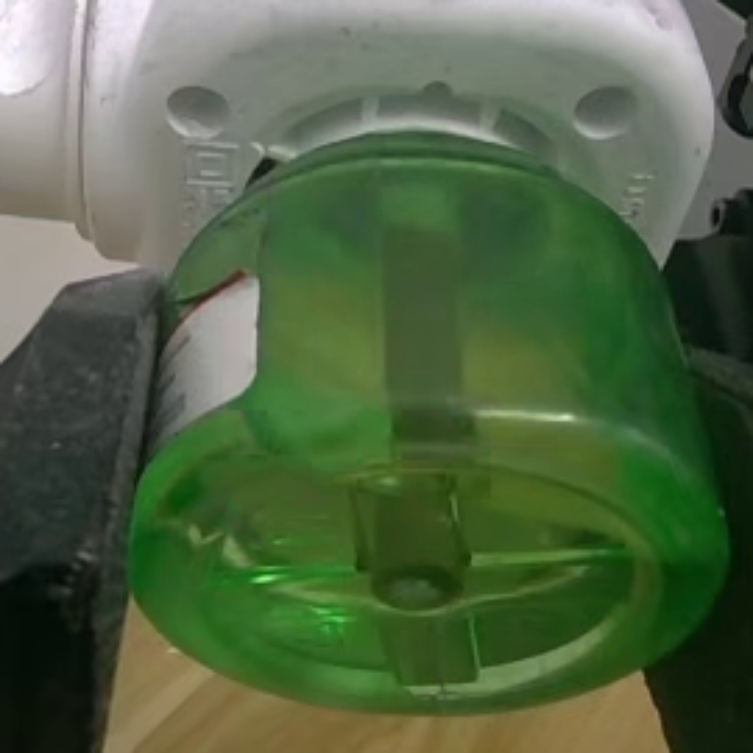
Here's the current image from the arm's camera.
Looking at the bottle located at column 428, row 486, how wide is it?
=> Probably around 3.7 cm.
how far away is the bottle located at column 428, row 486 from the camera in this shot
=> That's 7.0 cm.
